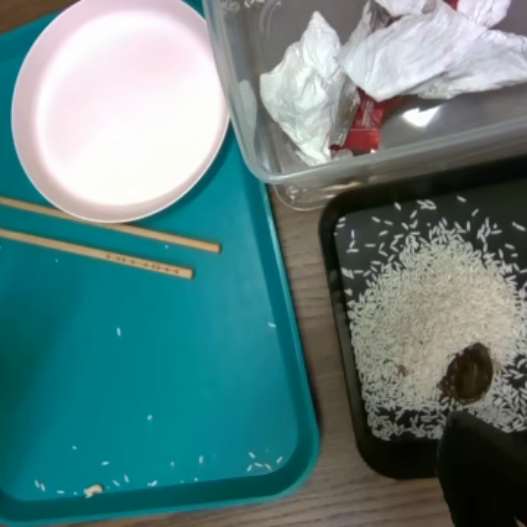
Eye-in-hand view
required end effector move to reach the plate at (120, 119) ... Left: 7.6cm, up: 1.5cm, forward: 33.3cm.
the teal tray at (128, 374) horizontal offset from tool tip ... Left: 6.8cm.
the teal tray at (128, 374) approach depth from the gripper tips ... 24.0cm.
